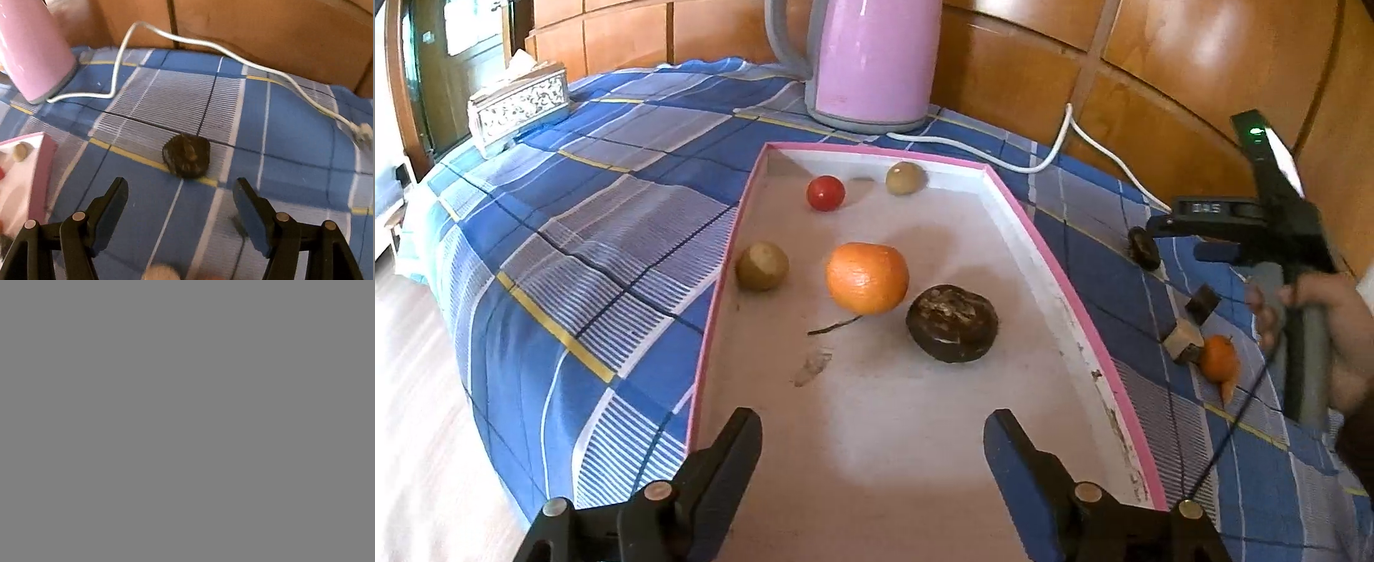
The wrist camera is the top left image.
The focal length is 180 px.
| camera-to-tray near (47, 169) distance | 18.5 cm. |
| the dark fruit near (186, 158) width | 4.8 cm. |
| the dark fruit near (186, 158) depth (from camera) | 17.0 cm. |
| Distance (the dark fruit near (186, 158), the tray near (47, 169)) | 18.1 cm. |
